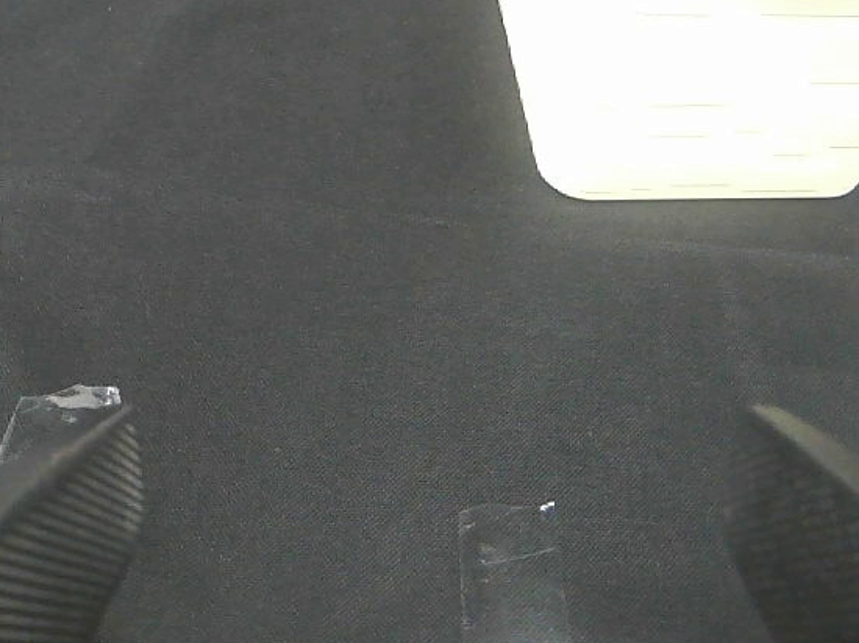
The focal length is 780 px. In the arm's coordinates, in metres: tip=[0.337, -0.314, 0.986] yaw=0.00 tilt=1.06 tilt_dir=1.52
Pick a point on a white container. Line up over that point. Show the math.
White container: at (703, 64)
Where the gripper would land: below the picture
Gap right in the picture ~ 0.136 m
Gap up in the picture ~ 0.245 m
Picture right, in the arm's axes = (cos(yaw), sin(yaw)) = (cos(0.00), sin(0.00)) = (1.000, 0.000)
Picture up, in the arm's axes = (-sin(yaw), cos(yaw)) = (0.000, 1.000)
Move = gap right * picture right + gap up * picture up = 0.136 * (1.000, 0.000) + 0.245 * (0.000, 1.000) = (0.136, 0.245) m
Target = tip + move = (0.337, -0.314) + (0.136, 0.245) = (0.473, -0.069) m
Length of the move = sqrt(0.136**2 + 0.245**2) = 0.280 m
Lined up already (within 0.02 m)? 0.280 >= 0.02, so no
